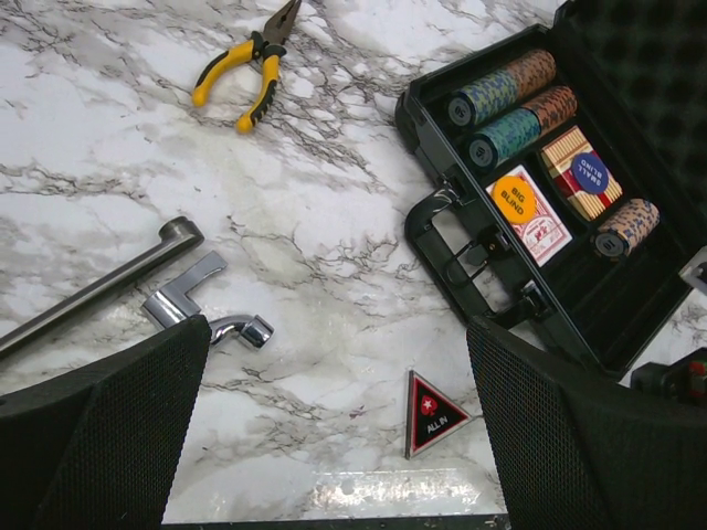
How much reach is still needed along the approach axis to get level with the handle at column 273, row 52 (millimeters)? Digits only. 313
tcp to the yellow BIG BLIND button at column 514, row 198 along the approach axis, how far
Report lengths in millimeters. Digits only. 236
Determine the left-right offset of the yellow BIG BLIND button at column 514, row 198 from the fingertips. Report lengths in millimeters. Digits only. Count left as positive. -157
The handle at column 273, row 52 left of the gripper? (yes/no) yes
